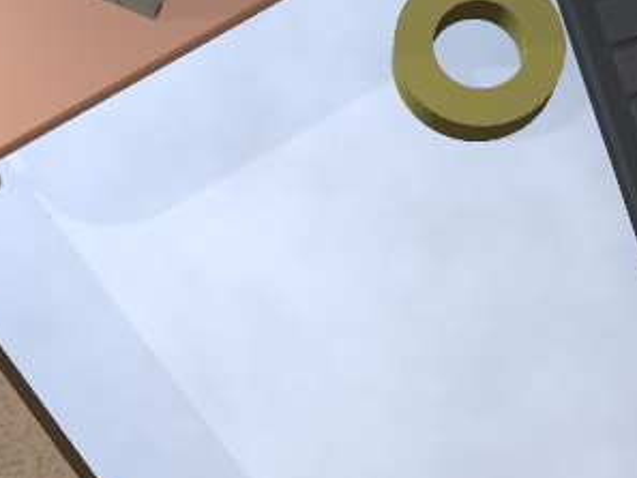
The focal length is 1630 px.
- Estimate depth: pixel (x=543, y=292). Give it in m.
- I'd estimate 0.552 m.
- Give me the range from the camera to pixel (x=522, y=382). Give it in m.
- It's about 0.545 m away.
- Compute the depth of pixel (x=174, y=110) in camera coordinates. Give it in m.
- Depth: 0.566 m.
